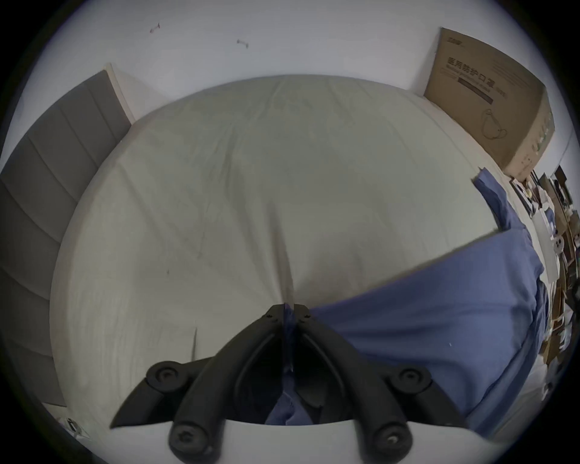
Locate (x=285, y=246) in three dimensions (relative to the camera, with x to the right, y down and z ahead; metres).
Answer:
(-0.005, 0.012, 0.144)

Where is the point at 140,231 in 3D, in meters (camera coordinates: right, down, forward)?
(-0.183, -0.001, 0.157)

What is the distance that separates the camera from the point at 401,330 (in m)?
0.103

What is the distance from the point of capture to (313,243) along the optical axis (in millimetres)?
145

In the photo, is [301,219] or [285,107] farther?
[285,107]

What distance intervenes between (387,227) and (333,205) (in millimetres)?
58

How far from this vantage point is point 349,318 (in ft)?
0.388

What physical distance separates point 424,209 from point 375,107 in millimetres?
318

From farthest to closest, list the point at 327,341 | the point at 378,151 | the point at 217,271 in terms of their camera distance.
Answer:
the point at 378,151 → the point at 217,271 → the point at 327,341

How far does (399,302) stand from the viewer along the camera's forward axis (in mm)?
114

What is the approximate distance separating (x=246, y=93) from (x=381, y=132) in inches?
14.70

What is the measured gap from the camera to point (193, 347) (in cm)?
10.4

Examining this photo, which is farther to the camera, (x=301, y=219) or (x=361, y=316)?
(x=301, y=219)

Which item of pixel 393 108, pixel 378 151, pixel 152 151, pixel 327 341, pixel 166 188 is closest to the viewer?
pixel 327 341

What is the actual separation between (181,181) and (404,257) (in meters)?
0.271

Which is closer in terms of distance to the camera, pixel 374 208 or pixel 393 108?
pixel 374 208

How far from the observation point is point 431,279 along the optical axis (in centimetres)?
12.5

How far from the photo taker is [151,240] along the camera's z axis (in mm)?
151

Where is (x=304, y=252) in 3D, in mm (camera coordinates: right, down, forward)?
(11, 16, 142)

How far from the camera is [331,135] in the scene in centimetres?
22.8

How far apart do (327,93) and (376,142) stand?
26.0cm

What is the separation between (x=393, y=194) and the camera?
17.0 centimetres

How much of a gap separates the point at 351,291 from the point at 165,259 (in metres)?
0.173
